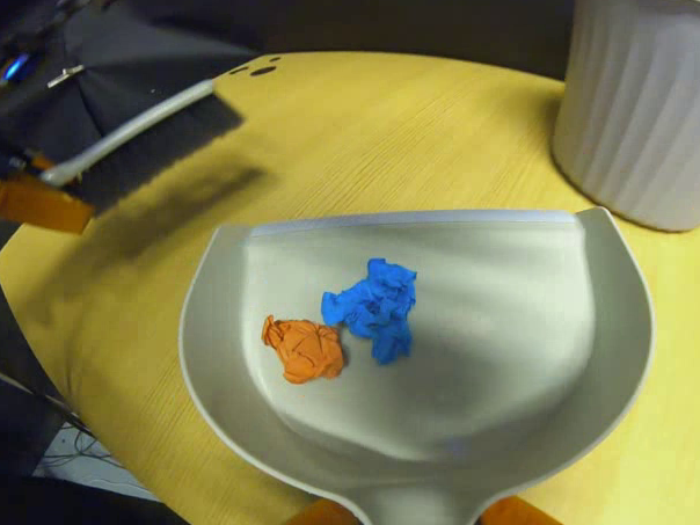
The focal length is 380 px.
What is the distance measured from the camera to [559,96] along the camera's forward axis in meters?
0.35

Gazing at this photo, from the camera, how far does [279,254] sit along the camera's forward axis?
0.688 feet

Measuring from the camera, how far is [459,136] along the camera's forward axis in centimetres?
30.9

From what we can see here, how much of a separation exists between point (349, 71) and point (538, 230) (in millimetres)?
417

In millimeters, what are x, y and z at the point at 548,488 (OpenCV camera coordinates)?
(90, 119, 124)

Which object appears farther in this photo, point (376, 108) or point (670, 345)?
point (376, 108)

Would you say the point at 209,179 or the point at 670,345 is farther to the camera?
the point at 209,179

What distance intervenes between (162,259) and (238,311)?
0.13m

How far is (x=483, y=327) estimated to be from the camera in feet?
0.54

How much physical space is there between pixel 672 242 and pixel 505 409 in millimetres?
202

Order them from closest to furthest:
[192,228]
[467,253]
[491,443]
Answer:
1. [491,443]
2. [467,253]
3. [192,228]

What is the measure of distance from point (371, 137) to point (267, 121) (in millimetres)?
143

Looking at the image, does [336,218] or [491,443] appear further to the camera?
[336,218]

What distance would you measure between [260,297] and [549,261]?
156 millimetres

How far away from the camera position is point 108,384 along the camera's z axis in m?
0.22

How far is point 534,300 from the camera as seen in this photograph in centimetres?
16.2

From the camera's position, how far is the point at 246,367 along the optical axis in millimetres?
182

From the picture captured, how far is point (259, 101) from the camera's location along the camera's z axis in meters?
0.44

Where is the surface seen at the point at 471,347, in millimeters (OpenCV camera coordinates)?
(57, 45, 163)

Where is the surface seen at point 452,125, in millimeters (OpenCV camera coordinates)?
(90, -151, 322)

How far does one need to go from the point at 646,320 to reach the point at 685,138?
146 millimetres

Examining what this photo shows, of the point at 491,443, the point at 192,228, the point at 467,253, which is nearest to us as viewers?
the point at 491,443

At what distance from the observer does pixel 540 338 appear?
0.15 meters
